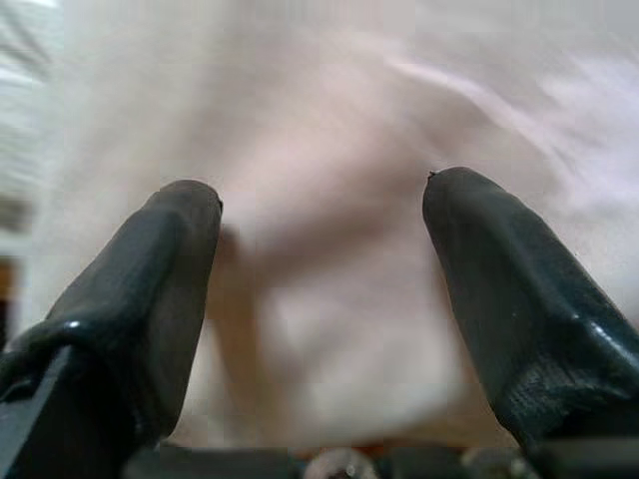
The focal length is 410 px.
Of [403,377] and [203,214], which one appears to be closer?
[203,214]

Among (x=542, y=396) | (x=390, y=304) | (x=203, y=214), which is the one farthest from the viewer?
(x=390, y=304)

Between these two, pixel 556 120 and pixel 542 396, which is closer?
pixel 542 396

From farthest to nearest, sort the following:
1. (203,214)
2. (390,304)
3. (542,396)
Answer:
(390,304), (203,214), (542,396)

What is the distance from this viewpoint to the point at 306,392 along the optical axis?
0.384 ft

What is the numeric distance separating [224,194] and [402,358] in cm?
6.8

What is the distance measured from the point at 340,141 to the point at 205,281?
0.048 m

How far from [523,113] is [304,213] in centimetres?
6.4

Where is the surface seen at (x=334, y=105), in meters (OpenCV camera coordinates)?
(0.004, -0.033, 0.102)

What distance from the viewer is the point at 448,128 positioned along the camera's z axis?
0.344 feet

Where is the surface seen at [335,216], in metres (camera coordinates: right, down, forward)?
(0.004, -0.005, 0.106)

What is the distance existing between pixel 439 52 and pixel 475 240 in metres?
0.055

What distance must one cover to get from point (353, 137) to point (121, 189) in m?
0.061

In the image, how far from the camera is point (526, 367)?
60mm

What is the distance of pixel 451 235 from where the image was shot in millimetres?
83

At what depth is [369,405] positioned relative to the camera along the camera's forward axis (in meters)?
0.117

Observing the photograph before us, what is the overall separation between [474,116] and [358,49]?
3.4cm

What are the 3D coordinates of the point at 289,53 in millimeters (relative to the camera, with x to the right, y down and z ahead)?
(-8, -45, 100)

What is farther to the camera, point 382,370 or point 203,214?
point 382,370

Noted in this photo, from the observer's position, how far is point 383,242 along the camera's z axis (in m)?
0.110

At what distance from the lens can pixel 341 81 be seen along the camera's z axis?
102 mm

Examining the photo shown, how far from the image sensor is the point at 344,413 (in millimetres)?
118

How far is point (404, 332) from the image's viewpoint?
115mm
